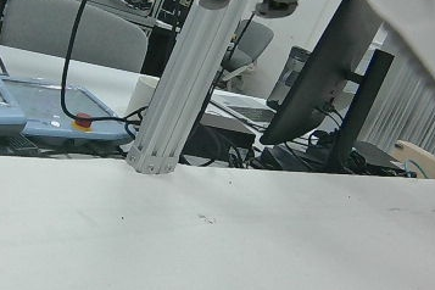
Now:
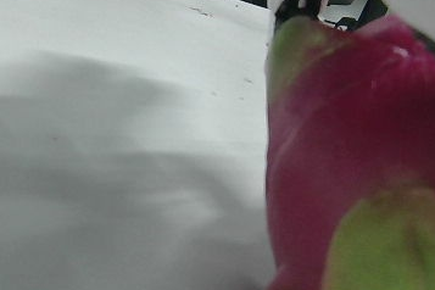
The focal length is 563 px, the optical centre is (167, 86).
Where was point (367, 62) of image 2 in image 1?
out of view
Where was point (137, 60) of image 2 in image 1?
out of view
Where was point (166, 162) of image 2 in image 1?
out of view
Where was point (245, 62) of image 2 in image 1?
out of view
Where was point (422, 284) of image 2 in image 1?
out of view
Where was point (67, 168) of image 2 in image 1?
out of view
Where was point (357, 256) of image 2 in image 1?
out of view
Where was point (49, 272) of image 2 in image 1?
out of view
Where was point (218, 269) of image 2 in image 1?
out of view
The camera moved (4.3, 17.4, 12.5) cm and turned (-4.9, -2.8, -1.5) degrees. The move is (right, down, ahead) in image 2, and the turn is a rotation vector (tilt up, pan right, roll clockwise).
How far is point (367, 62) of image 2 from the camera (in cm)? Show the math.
Same point in image 1: out of view, so can't triangulate
Depth by eye ≈ 12.4 cm
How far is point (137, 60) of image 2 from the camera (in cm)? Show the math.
Same point in image 1: out of view, so can't triangulate
Depth by eye ≈ 33.2 cm
